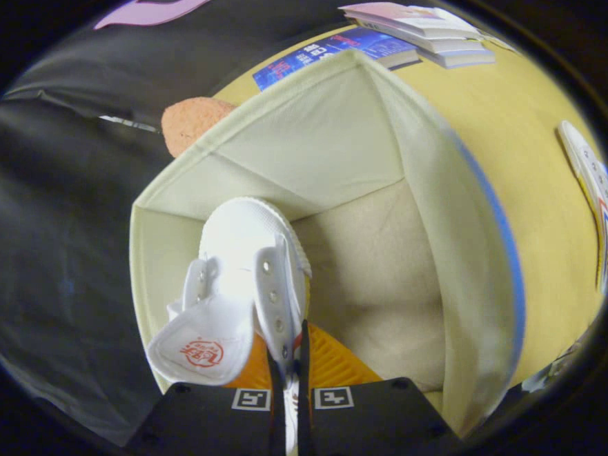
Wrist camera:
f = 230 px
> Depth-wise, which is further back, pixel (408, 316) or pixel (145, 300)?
Pixel (408, 316)
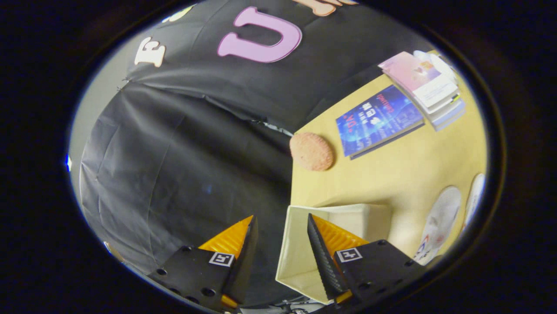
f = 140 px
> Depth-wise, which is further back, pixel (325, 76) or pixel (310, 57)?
Pixel (325, 76)
